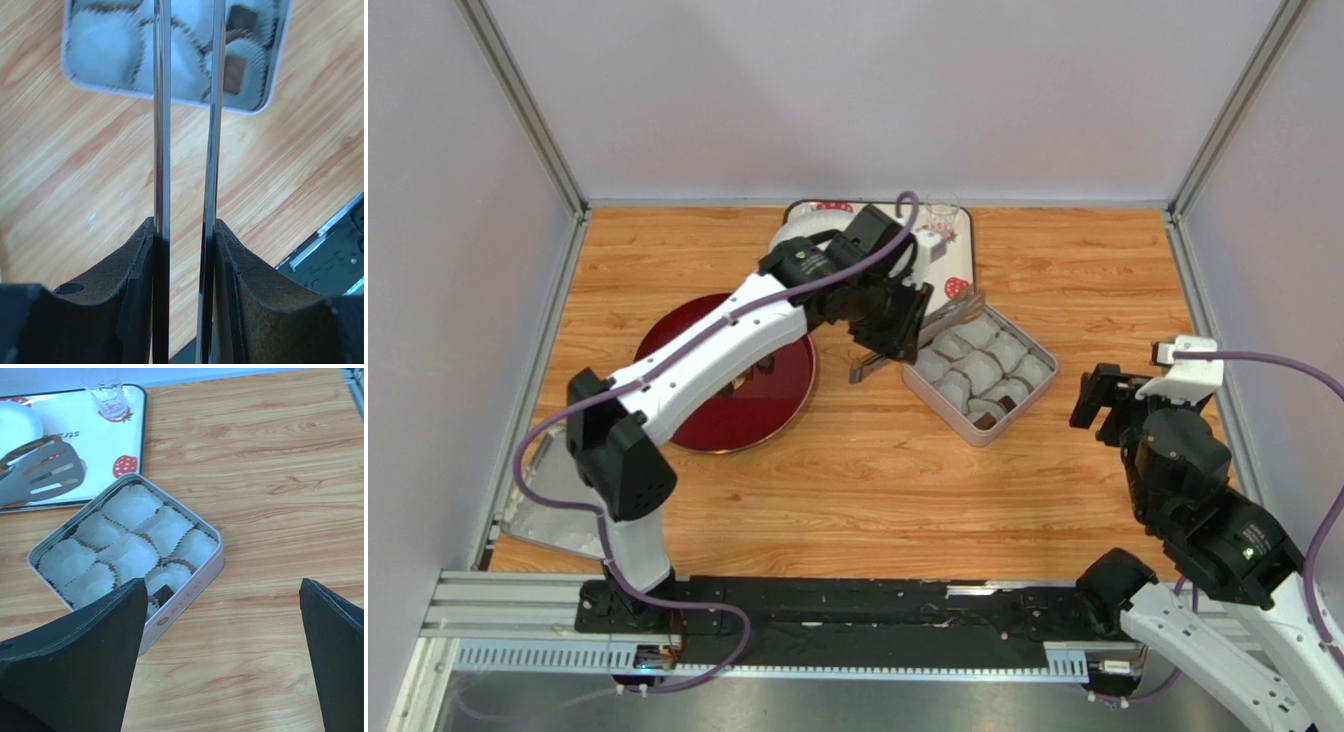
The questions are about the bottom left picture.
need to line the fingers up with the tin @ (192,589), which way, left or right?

left

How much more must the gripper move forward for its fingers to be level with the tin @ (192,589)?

about 0.134 meters

